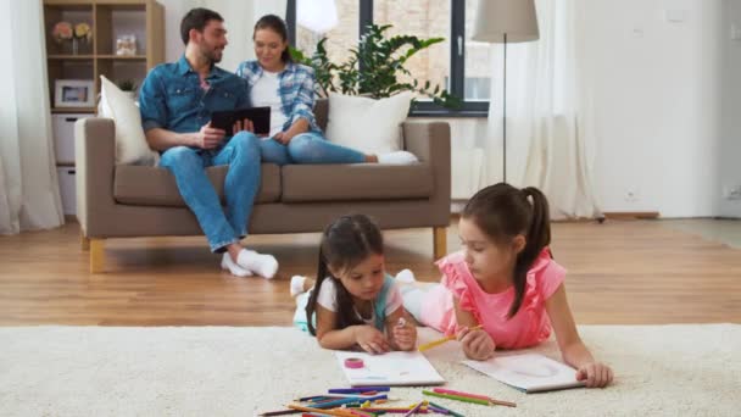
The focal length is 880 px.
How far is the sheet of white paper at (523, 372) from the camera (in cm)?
171.4
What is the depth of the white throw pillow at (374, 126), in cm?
388.5
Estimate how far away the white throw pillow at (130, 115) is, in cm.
335.5
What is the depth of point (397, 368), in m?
1.715
